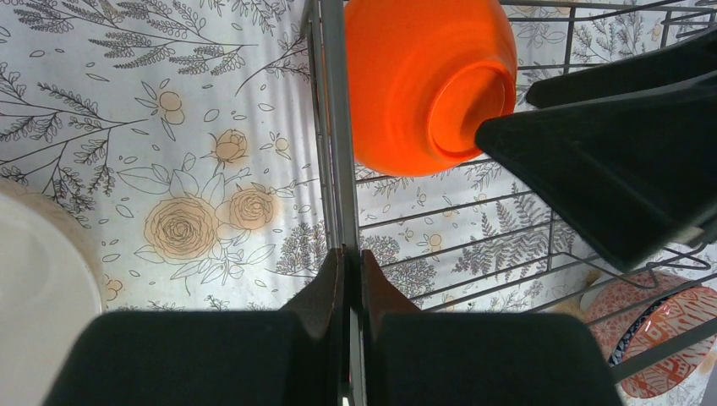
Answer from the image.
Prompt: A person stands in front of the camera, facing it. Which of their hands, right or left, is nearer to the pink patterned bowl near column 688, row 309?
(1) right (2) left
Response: 2

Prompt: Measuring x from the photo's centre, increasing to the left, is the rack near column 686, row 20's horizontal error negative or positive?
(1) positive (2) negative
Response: 2

